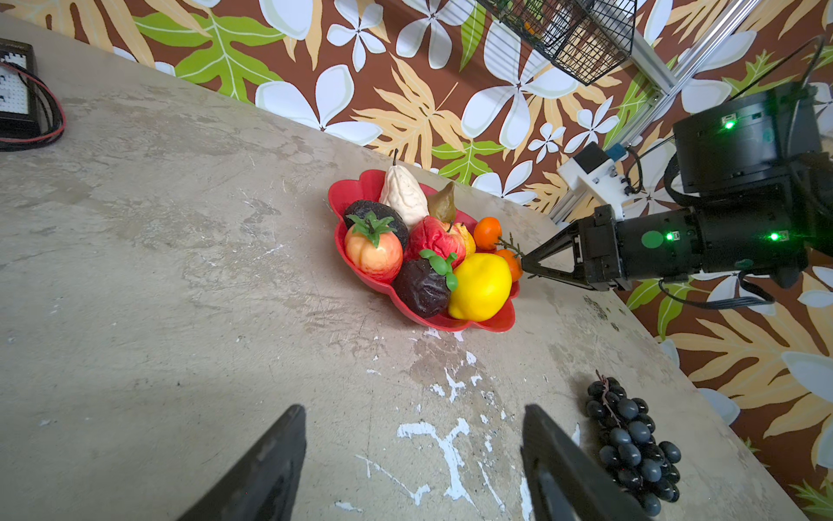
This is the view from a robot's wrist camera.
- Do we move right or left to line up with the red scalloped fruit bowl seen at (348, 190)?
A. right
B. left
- B
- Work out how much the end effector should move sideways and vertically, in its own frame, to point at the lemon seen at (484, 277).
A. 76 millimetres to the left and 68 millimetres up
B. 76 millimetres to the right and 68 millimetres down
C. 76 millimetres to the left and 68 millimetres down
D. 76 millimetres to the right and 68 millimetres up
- B
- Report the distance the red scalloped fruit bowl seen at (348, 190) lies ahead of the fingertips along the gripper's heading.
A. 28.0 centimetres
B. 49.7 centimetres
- A
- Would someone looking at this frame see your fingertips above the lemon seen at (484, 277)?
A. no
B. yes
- A
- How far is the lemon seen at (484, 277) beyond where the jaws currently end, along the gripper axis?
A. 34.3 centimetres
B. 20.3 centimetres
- B
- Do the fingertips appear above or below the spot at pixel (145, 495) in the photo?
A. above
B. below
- A
